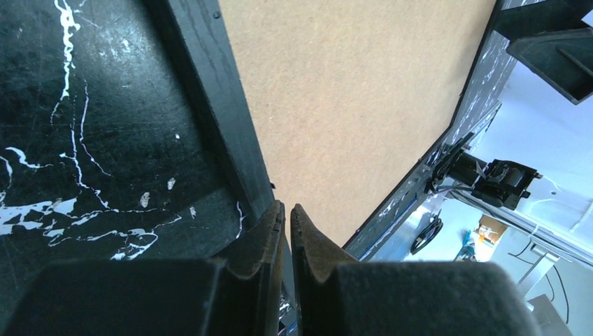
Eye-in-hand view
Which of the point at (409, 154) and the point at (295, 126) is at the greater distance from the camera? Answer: The point at (409, 154)
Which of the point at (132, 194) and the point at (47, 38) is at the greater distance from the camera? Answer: The point at (132, 194)
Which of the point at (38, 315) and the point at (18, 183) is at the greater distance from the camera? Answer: The point at (18, 183)
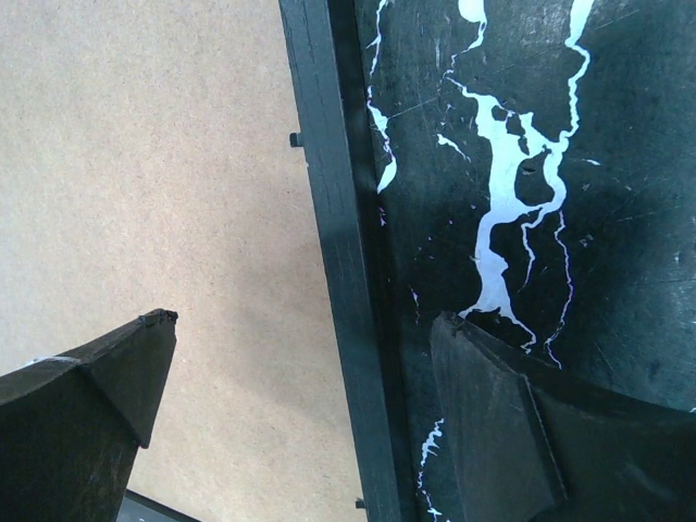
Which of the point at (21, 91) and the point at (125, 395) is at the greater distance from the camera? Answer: The point at (21, 91)
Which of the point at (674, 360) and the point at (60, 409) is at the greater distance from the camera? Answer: The point at (674, 360)
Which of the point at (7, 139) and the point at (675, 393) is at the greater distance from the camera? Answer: The point at (7, 139)
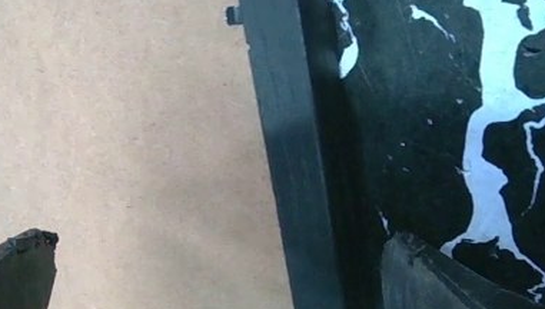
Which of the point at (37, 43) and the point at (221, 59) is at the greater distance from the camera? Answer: The point at (37, 43)
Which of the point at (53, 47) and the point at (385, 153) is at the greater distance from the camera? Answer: The point at (53, 47)
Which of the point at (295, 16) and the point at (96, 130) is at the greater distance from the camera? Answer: The point at (96, 130)
